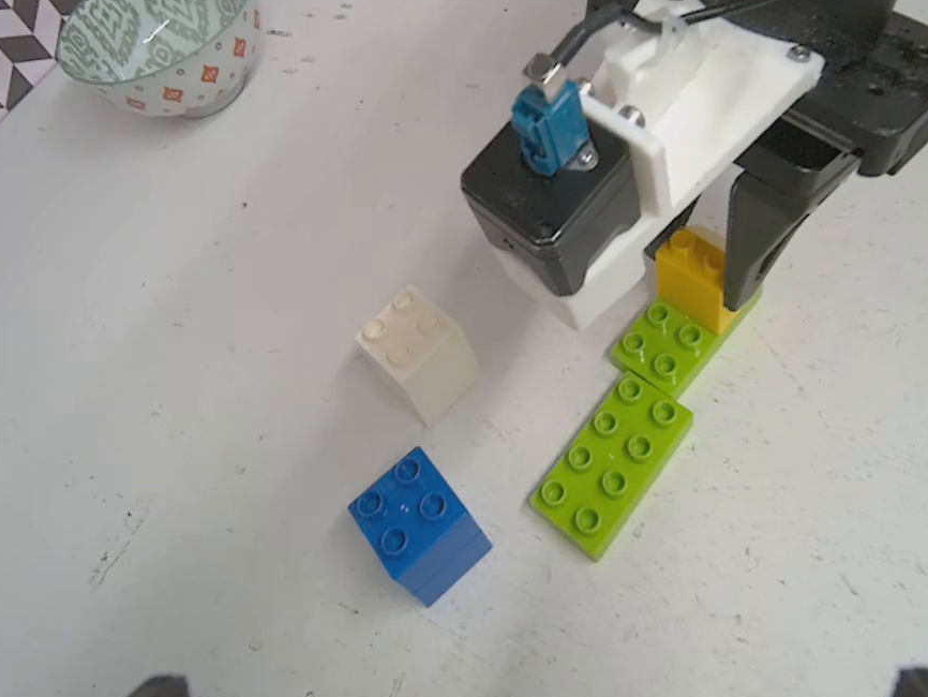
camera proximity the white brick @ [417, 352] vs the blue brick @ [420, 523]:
blue brick
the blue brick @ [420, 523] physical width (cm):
3
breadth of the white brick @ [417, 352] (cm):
3
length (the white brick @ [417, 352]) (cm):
5
